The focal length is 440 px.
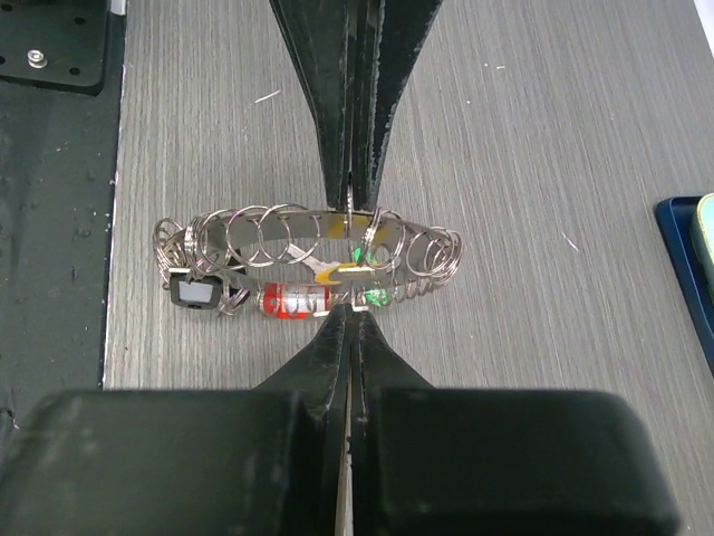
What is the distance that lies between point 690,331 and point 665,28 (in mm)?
397

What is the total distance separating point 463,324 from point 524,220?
0.390 ft

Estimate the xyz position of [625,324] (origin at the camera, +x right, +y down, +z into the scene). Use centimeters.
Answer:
(24.2, 5.2, 39.3)

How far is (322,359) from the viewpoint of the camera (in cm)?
9.8

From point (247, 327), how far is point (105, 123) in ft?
0.54

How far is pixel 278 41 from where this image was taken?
349 mm

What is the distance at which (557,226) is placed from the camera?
1.305 feet

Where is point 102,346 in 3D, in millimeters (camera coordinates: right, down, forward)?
(-149, 46, 251)

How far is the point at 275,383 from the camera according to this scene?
3.29 inches

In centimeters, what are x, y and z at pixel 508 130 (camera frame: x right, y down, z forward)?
(14.1, -12.9, 41.0)

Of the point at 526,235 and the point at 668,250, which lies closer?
the point at 526,235

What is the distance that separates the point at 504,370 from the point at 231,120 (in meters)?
0.28

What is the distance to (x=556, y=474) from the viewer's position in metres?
0.03

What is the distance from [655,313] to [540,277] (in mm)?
135

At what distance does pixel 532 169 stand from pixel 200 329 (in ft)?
1.06

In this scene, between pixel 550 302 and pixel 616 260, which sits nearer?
pixel 550 302

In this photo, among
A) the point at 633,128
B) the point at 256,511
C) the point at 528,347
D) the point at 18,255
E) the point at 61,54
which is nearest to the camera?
the point at 256,511

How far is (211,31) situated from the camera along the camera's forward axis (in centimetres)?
33.1

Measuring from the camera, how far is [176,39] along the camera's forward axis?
319mm

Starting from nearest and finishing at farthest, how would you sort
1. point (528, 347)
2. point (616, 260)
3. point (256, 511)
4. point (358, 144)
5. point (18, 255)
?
point (256, 511), point (358, 144), point (18, 255), point (528, 347), point (616, 260)

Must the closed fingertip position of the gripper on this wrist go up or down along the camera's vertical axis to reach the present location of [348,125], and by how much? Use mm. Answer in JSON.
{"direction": "up", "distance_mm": 57}

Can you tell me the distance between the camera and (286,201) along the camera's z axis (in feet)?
1.03

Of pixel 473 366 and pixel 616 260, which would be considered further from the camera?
pixel 616 260

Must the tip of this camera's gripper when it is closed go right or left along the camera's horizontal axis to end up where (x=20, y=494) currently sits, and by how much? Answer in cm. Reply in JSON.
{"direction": "left", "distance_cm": 2.0}

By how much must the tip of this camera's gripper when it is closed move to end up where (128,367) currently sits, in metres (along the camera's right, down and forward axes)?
(-0.131, 0.041, 0.104)

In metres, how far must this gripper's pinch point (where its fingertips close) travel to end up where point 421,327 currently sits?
0.18

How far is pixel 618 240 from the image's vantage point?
42.0cm
